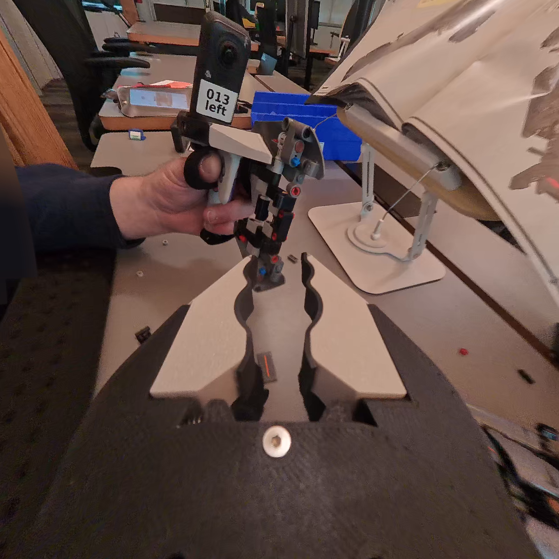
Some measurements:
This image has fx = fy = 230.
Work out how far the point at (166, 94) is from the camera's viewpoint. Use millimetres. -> 678 millimeters
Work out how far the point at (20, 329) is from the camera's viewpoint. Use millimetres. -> 246 millimeters
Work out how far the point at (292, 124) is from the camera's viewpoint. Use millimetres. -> 140 millimeters
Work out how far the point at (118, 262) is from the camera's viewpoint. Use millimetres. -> 344 millimeters
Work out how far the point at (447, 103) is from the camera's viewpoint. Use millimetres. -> 224 millimeters
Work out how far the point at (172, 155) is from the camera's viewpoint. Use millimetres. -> 583 millimeters
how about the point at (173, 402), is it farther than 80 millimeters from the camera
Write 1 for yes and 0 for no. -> 0
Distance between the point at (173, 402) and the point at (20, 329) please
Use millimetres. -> 308 millimeters
